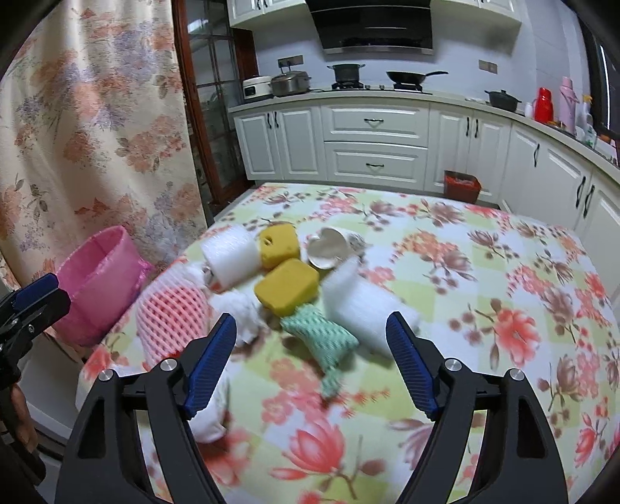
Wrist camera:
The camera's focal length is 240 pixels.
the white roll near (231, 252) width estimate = 69mm.
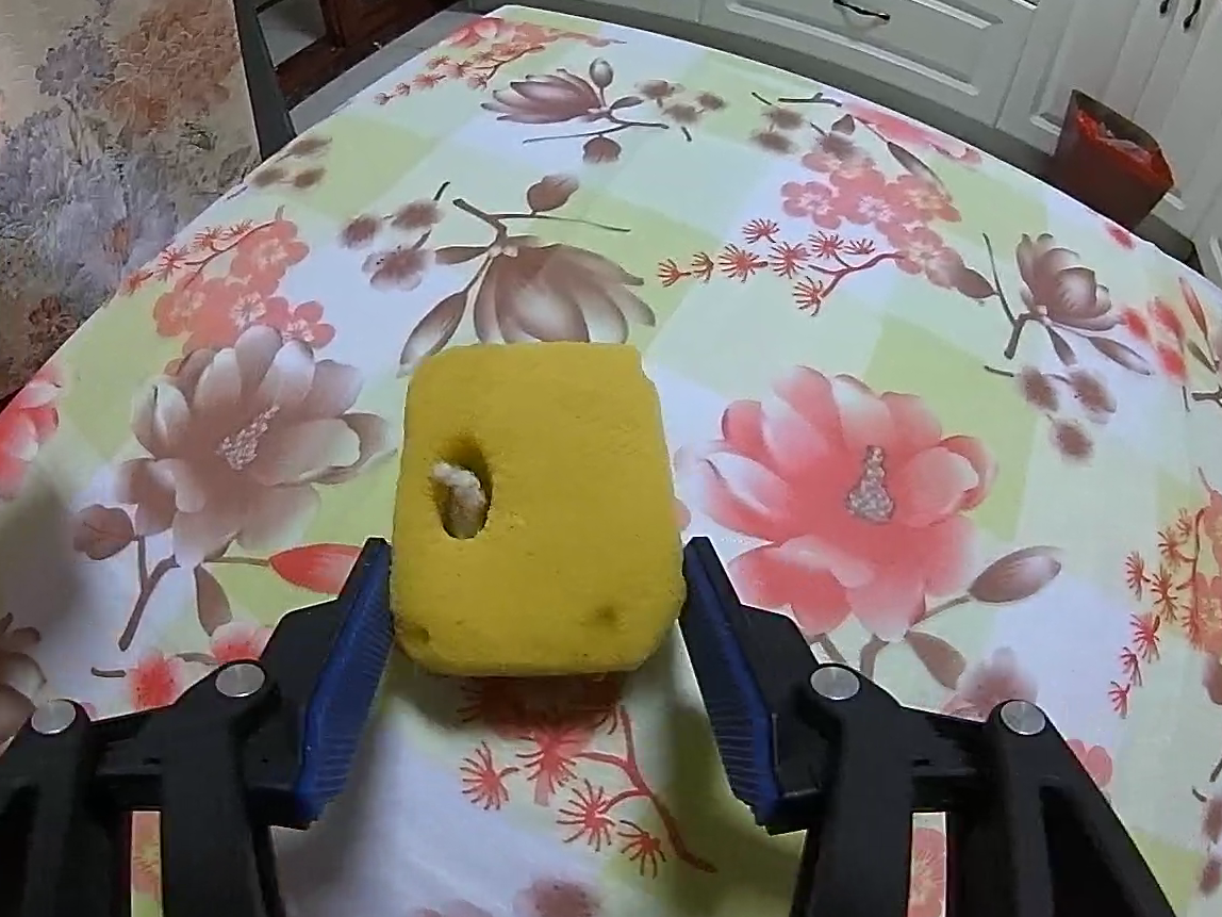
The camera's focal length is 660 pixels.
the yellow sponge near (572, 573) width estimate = 52mm.
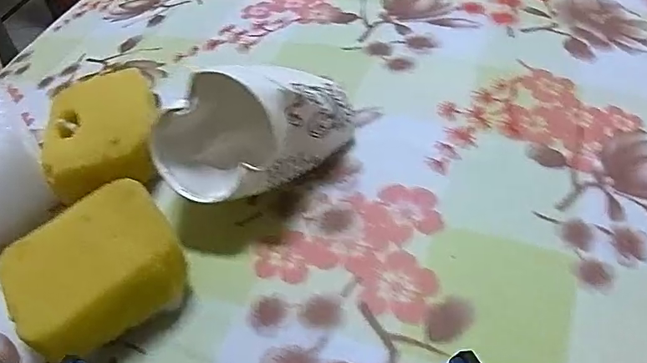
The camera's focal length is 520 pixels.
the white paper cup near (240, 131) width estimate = 48mm.
